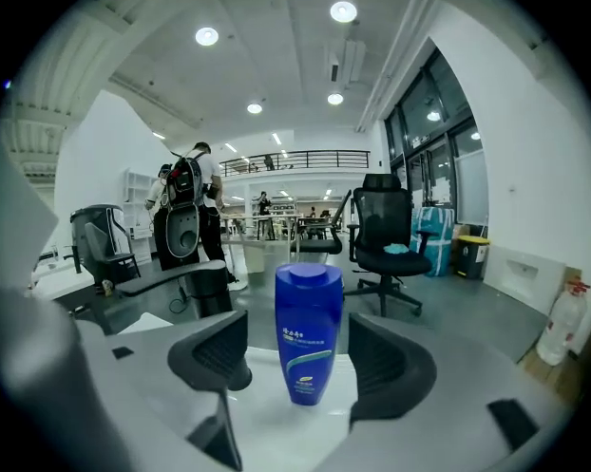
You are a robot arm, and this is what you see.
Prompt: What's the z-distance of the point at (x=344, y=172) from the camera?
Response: 16.6 feet

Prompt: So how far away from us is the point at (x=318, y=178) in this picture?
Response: 17.4 feet

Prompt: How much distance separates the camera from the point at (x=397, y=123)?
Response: 10.8 feet

